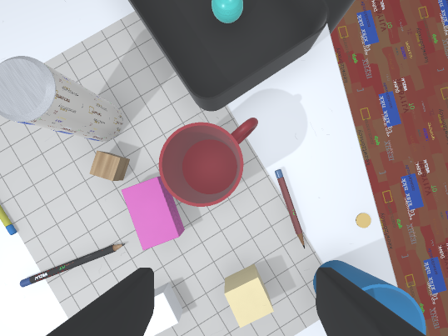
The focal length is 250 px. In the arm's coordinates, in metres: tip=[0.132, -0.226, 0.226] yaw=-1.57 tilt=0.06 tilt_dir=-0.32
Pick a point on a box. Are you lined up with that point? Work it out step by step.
Box: at (163, 311)
Where the gripper would land: (231, 206)
Offset right in the image: about -0.082 m
Offset up in the image: about -0.120 m
Image right, in the arm's axes = (cos(yaw), sin(yaw)) = (cos(-1.57), sin(-1.57)) = (0.001, -1.000)
Image up, in the arm's axes = (-sin(yaw), cos(yaw)) = (1.000, 0.001)
Move = offset right * image right + offset up * image up = -0.082 * (0.001, -1.000) + (-0.120) * (1.000, 0.001) = (-0.120, 0.082) m
Target = tip + move = (0.132, -0.226) + (-0.120, 0.082) = (0.012, -0.144) m
Distance to move = sqrt((-0.120)^2 + 0.082^2) = 0.145 m
Lined up (within 0.02 m)? 0.145 >= 0.02, so no
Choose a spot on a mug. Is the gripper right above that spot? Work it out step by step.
Mug: at (203, 161)
Where the gripper would land: (231, 206)
Offset right in the image: about -0.037 m
Offset up in the image: about 0.058 m
Image right, in the arm's axes = (cos(yaw), sin(yaw)) = (cos(-1.57), sin(-1.57)) = (0.001, -1.000)
Image up, in the arm's axes = (-sin(yaw), cos(yaw)) = (1.000, 0.001)
Move = offset right * image right + offset up * image up = -0.037 * (0.001, -1.000) + 0.058 * (1.000, 0.001) = (0.058, 0.037) m
Target = tip + move = (0.132, -0.226) + (0.058, 0.037) = (0.190, -0.189) m
Distance to move = sqrt(0.058^2 + 0.037^2) = 0.069 m
Lined up (within 0.02 m)? 0.069 >= 0.02, so no
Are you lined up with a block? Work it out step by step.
Block: at (153, 212)
Where the gripper would land: (231, 206)
Offset right in the image: about -0.092 m
Offset up in the image: about -0.002 m
Image right, in the arm's axes = (cos(yaw), sin(yaw)) = (cos(-1.57), sin(-1.57)) = (0.001, -1.000)
Image up, in the arm's axes = (-sin(yaw), cos(yaw)) = (1.000, 0.001)
Move = offset right * image right + offset up * image up = -0.092 * (0.001, -1.000) + (-0.002) * (1.000, 0.001) = (-0.002, 0.092) m
Target = tip + move = (0.132, -0.226) + (-0.002, 0.092) = (0.130, -0.134) m
Distance to move = sqrt((-0.002)^2 + 0.092^2) = 0.092 m
Lined up (within 0.02 m)? 0.092 >= 0.02, so no
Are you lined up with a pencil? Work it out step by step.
Pencil: at (290, 205)
Where the gripper would land: (231, 206)
Offset right in the image: about 0.076 m
Offset up in the image: about 0.001 m
Image right, in the arm's axes = (cos(yaw), sin(yaw)) = (cos(-1.57), sin(-1.57)) = (0.001, -1.000)
Image up, in the arm's axes = (-sin(yaw), cos(yaw)) = (1.000, 0.001)
Move = offset right * image right + offset up * image up = 0.076 * (0.001, -1.000) + 0.001 * (1.000, 0.001) = (0.001, -0.076) m
Target = tip + move = (0.132, -0.226) + (0.001, -0.076) = (0.133, -0.302) m
Distance to move = sqrt(0.001^2 + (-0.076)^2) = 0.076 m
Lined up (within 0.02 m)? 0.076 >= 0.02, so no
